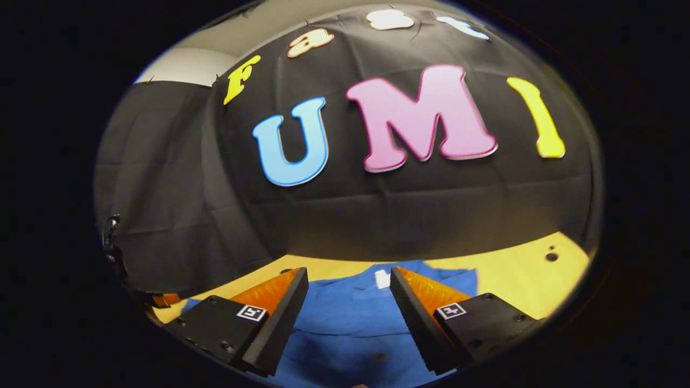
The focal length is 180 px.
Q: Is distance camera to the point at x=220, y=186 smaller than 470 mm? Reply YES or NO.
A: NO.
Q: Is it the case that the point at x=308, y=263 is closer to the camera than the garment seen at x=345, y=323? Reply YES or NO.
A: NO.
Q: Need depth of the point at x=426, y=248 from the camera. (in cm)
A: Approximately 43.7 cm.
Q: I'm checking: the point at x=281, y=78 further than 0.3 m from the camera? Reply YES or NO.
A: YES.
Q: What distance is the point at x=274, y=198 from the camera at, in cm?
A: Approximately 58.7 cm.
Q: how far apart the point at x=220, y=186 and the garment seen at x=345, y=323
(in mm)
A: Approximately 769 mm.
